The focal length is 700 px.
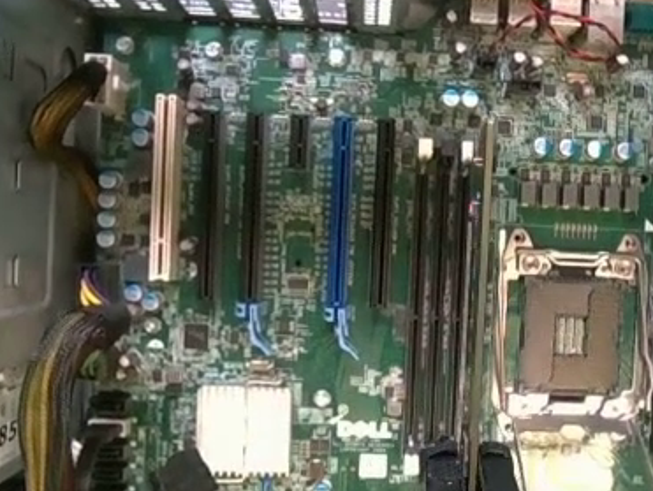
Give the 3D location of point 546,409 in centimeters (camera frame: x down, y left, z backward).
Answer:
(8.0, -10.8, -32.7)

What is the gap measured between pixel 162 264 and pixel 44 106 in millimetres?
86

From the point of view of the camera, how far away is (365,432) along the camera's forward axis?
33.5 cm

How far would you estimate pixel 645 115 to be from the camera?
330 mm

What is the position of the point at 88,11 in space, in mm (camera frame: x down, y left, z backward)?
(-107, 108, -337)

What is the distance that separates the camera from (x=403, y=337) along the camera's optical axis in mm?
335

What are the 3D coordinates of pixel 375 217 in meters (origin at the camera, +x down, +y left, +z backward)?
(-0.013, -0.024, -0.333)

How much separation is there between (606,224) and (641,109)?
6.0cm

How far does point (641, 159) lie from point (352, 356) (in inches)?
6.80

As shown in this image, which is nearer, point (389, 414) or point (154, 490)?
point (154, 490)

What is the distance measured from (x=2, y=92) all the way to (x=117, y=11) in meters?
0.084

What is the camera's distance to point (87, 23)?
1.113ft

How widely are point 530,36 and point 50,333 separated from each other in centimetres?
24.9

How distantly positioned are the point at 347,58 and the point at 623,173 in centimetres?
14.7

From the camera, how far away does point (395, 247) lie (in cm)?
33.6

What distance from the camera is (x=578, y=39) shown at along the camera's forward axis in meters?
0.316

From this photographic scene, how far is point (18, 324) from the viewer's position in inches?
11.47

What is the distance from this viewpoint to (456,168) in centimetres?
33.1

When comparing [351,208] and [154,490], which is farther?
[351,208]

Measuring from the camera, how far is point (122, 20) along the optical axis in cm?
34.4

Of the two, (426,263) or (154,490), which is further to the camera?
(426,263)
